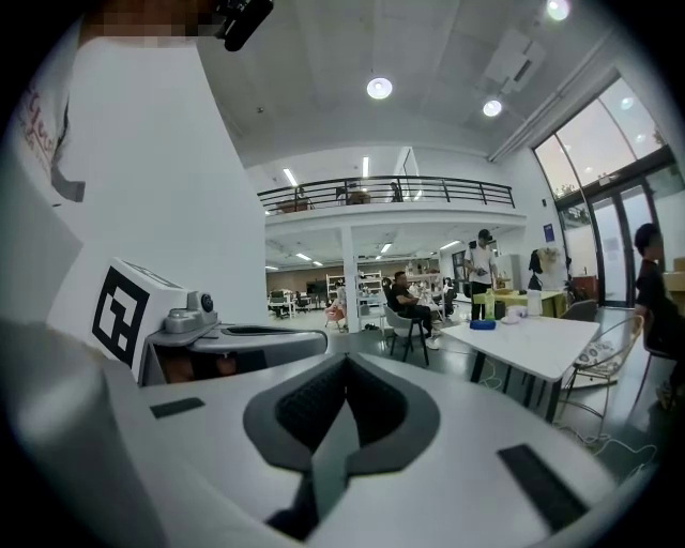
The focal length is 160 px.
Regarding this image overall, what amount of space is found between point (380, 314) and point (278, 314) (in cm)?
465.4

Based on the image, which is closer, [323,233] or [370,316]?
[370,316]

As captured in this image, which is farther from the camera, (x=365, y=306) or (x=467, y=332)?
(x=365, y=306)

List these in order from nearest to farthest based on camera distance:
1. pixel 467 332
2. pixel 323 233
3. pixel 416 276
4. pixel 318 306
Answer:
pixel 467 332 < pixel 416 276 < pixel 323 233 < pixel 318 306

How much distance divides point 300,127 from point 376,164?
319.9 centimetres

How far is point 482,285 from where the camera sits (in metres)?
2.25

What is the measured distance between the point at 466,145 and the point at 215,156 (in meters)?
6.15

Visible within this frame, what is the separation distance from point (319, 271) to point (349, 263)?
4017mm

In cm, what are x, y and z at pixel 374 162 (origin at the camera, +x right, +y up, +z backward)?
(109.3, 434.1, -543.4)

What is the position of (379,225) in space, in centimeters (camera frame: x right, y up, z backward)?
(79.3, 116.1, -365.6)

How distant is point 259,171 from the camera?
211.61 inches

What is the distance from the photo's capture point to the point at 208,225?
2.890 feet

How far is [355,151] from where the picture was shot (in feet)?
16.33

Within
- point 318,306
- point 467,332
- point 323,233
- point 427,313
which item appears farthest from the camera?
point 318,306

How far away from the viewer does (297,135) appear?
11.961 feet

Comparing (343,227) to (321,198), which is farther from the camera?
(321,198)

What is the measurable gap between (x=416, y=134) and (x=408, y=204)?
2477mm

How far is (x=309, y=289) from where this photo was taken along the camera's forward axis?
7229 millimetres

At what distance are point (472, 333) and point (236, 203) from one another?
199.8cm

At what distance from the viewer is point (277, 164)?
5.21 metres

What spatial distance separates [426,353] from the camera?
5.750ft

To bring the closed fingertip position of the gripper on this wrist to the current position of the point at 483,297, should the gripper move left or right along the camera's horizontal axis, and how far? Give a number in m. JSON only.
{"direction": "right", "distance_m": 2.128}

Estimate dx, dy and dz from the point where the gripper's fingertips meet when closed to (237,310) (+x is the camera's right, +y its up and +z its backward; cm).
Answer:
(-90.0, -25.1, -107.6)

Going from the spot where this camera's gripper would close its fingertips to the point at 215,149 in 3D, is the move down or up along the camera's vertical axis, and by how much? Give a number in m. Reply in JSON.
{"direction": "up", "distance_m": 1.023}

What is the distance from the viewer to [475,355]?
1.69 meters

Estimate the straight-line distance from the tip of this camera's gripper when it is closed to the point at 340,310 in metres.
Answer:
5.16

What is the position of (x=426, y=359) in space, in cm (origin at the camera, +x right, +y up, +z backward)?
(100.8, -105.6, -175.6)
